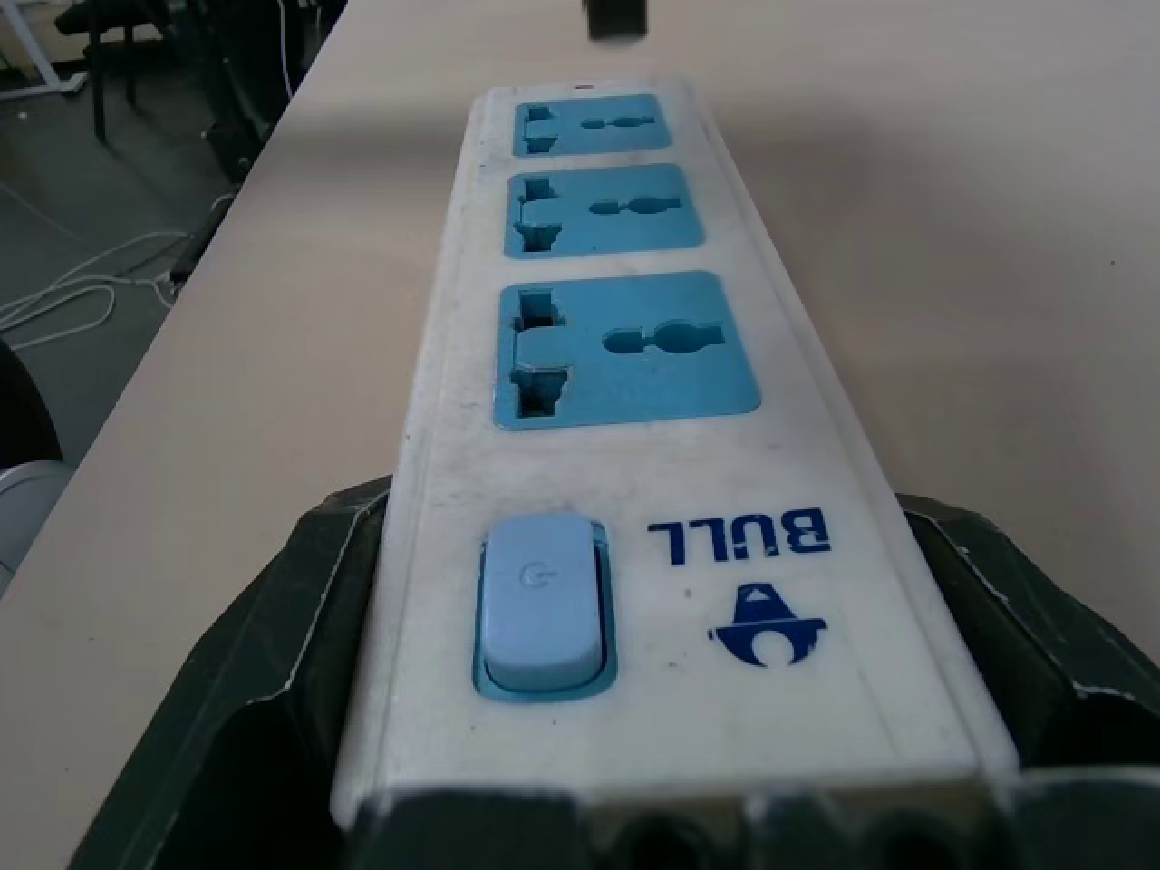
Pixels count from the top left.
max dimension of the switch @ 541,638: 1.7 cm.
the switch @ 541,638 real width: 1.1 cm.
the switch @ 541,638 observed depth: 6.3 cm.
